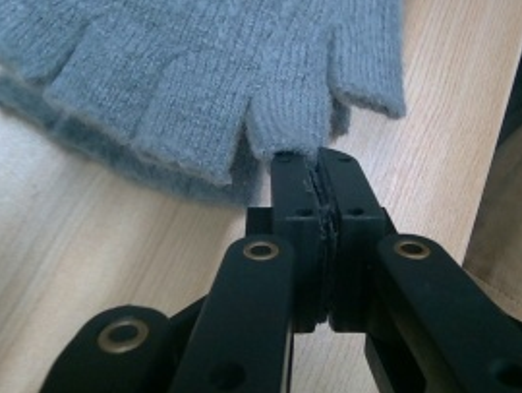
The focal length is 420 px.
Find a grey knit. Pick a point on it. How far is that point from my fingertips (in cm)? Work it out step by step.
Where the fingertips would meet: at (318, 221), depth ≈ 11.4 cm
Grey knit: at (192, 53), depth ≈ 11.1 cm
Ahead = object depth - fingertip depth = 11.1 - 11.4 = -0.3 cm
Right of the fingertips ≈ -3.3 cm
Down from the fingertips ≈ -4.5 cm
Straight-line distance = √(ahead² + right² + down²) = √((-0.3)² + (-3.3)² + (-4.5)²) = 5.6 cm
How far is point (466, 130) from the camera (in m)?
0.182
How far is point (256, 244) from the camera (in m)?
0.077
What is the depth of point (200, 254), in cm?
14.4
